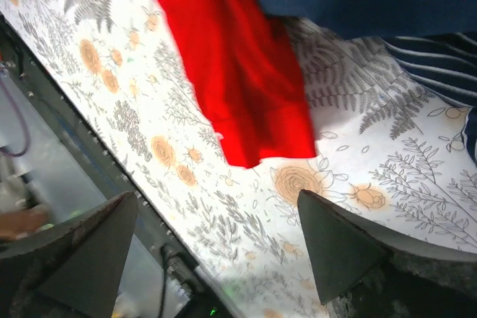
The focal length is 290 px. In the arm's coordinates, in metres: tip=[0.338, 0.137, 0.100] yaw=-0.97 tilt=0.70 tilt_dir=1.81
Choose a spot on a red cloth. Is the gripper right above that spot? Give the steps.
Red cloth: pixel (242, 67)
Where the gripper would land: (276, 145)
Offset right in the picture ≈ -0.025 m
Offset up in the picture ≈ 0.047 m
Picture right, in the arm's axes = (cos(yaw), sin(yaw)) = (cos(-0.97), sin(-0.97)) = (0.565, -0.825)
Picture up, in the arm's axes = (-sin(yaw), cos(yaw)) = (0.825, 0.565)
Move = offset right × picture right + offset up × picture up = -0.025 × (0.565, -0.825) + 0.047 × (0.825, 0.565) = (0.025, 0.047) m
Goal = tip + move = (0.338, 0.137) + (0.025, 0.047) = (0.363, 0.184) m
Distance to move = √(0.025² + 0.047²) = 0.053 m
Lined up (within 0.02 m)? 0.053 ≥ 0.02, so no
